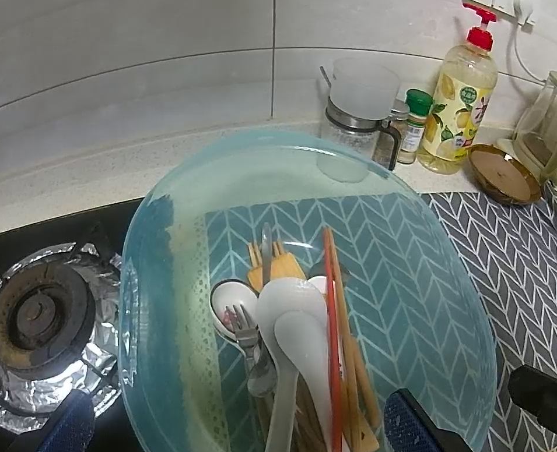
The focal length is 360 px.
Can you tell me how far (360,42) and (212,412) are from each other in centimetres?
47.6

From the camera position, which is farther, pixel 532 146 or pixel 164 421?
pixel 532 146

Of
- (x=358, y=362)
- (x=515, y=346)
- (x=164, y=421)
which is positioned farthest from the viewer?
(x=515, y=346)

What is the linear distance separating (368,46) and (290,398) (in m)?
0.446

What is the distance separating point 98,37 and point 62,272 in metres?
0.276

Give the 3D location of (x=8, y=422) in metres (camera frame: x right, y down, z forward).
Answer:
(-0.254, 0.175, 0.229)

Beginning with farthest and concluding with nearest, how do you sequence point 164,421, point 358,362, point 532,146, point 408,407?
point 532,146 → point 358,362 → point 164,421 → point 408,407

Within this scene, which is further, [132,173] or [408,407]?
[132,173]

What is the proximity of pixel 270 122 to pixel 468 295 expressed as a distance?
1.183 feet

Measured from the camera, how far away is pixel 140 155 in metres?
0.469

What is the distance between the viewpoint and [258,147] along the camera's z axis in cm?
33.8

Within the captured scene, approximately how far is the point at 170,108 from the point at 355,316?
343 millimetres

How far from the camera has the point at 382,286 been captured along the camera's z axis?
36.9cm

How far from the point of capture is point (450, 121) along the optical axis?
0.459m

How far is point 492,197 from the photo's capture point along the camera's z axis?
1.639 feet

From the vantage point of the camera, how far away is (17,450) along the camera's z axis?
5.9cm

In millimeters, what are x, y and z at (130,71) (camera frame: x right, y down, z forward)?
(-173, -199, 389)

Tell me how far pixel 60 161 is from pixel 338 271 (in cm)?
40.0

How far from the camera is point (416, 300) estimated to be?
1.188 ft

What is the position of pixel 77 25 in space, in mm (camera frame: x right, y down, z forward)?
(-218, -247, 323)

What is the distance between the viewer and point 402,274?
383 millimetres

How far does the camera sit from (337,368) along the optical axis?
0.908 feet

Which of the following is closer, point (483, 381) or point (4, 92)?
point (483, 381)
